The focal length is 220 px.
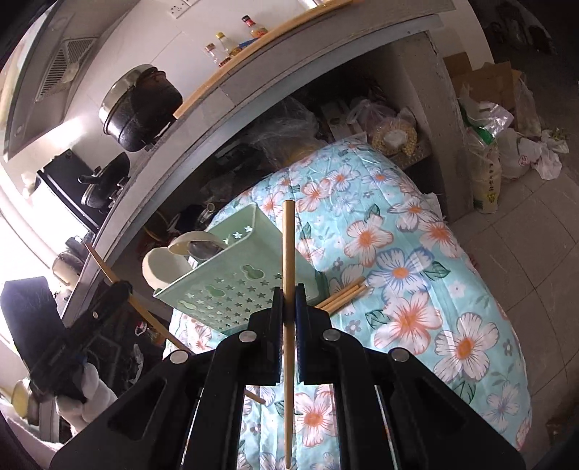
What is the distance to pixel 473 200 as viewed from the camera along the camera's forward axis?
1.999 feet

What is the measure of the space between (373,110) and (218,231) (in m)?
0.62

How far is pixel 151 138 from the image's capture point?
561mm

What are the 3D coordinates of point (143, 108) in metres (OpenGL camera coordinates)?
(-0.427, 0.387, -0.474)

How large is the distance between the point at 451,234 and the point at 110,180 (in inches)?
42.37

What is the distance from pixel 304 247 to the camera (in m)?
0.35

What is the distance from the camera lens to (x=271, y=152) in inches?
26.27

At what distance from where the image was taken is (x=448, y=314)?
16.4 centimetres

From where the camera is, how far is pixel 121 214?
534 millimetres

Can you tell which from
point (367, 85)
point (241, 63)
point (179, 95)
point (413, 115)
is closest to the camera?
point (241, 63)

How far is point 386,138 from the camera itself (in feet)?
1.68

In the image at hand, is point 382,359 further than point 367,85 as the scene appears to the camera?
No

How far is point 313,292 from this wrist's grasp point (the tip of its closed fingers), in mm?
133

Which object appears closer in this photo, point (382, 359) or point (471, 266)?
point (382, 359)

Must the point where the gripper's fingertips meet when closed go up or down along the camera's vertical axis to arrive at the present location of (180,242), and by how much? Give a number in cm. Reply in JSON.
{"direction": "up", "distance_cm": 3.3}

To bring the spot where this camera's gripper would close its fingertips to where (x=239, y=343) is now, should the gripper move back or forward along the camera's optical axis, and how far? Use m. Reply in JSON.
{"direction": "back", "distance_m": 0.055}

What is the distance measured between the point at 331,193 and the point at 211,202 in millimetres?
738

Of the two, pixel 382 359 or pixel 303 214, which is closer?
pixel 382 359

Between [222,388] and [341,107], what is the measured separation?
0.86m

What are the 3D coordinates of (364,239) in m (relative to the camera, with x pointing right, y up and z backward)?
(0.100, 0.000, -0.276)

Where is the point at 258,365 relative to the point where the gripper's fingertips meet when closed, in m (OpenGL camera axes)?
(-0.011, -0.009, 0.059)

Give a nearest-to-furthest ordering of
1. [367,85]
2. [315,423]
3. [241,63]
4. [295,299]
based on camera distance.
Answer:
[295,299]
[315,423]
[241,63]
[367,85]

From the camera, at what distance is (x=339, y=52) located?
1.071 ft

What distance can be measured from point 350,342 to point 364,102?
0.74 metres

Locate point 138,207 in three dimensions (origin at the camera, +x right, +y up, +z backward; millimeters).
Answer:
(-418, 88, -524)

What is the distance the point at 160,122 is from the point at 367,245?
2.237ft

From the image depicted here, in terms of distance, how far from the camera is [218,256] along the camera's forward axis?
20.4cm
